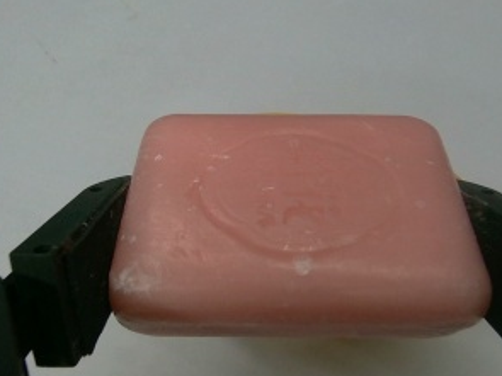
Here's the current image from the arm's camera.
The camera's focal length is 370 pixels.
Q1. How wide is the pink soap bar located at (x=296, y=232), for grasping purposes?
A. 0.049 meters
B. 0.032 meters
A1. A.

